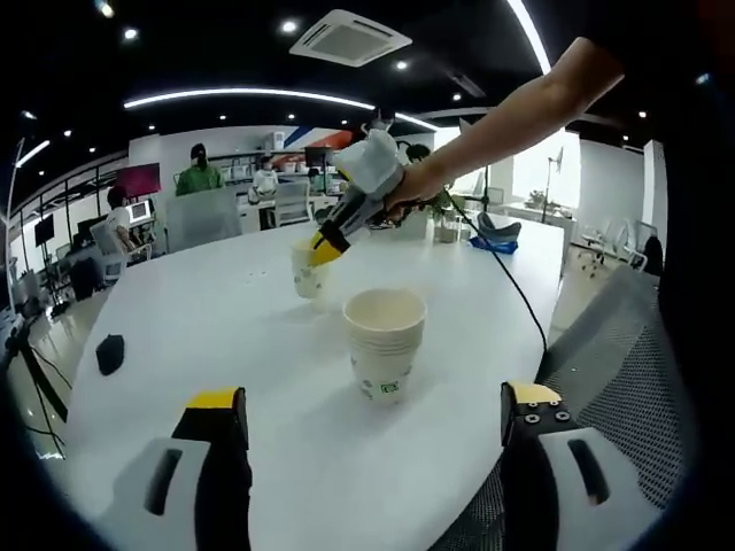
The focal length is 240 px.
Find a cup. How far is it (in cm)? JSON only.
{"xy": [384, 318], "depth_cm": 23.8}
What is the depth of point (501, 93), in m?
3.329
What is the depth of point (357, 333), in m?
0.187
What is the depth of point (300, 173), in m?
4.852
